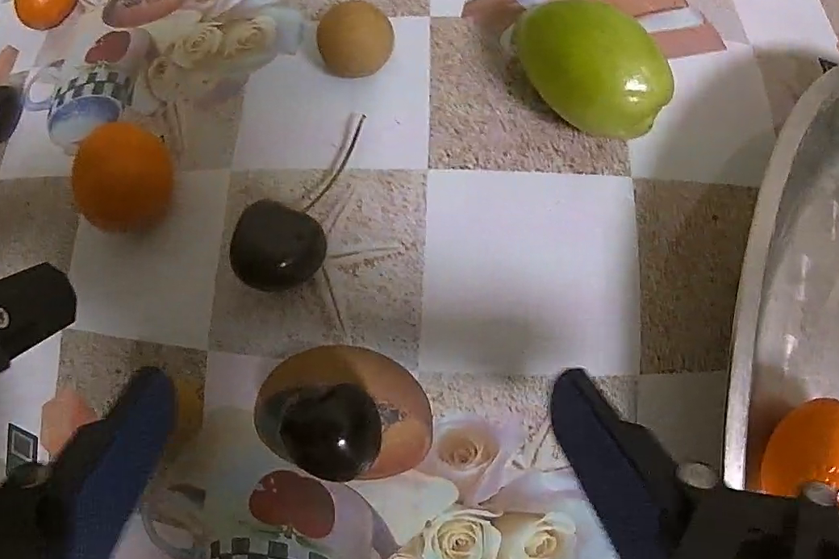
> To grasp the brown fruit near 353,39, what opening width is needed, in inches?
1.0 in
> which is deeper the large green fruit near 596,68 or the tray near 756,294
the large green fruit
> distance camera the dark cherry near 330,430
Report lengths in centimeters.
11.9 cm
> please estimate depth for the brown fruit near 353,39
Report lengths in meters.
0.148 m
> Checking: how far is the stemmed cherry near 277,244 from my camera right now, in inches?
5.3 in
